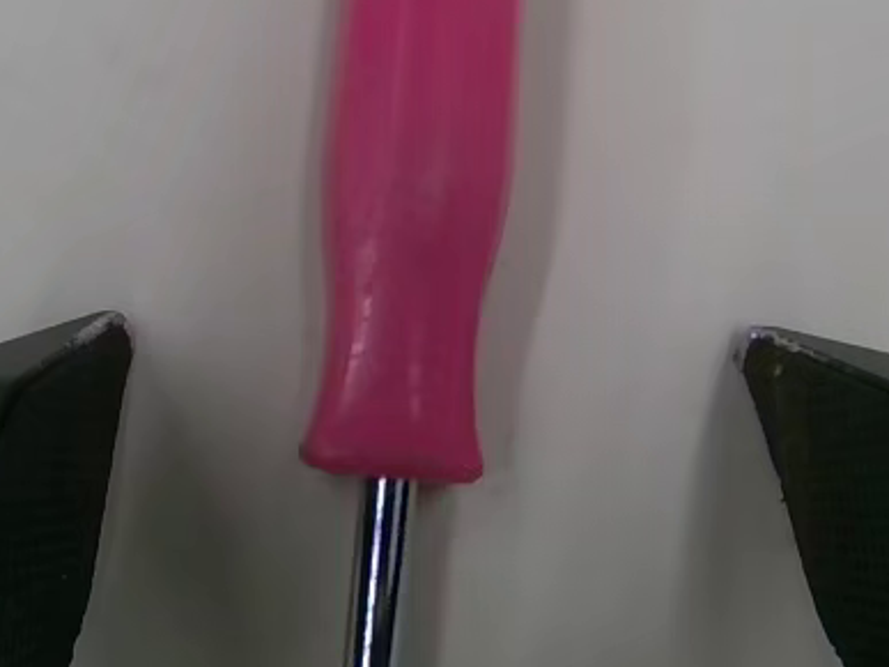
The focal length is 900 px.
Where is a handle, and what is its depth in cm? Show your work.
Position in the image: (430, 120)
Edge pixels: (333, 93), (516, 112)
Size in pixels = sqrt((516 - 333)^2 + (112 - 93)^2) = 184 px
Real size: about 1.9 cm
Depth = focal length * real size / size in pixels = 900 * 1.9 / 184 = 9.3 cm
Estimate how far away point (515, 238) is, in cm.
10.4
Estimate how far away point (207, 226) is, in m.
0.101
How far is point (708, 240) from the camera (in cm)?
10.4
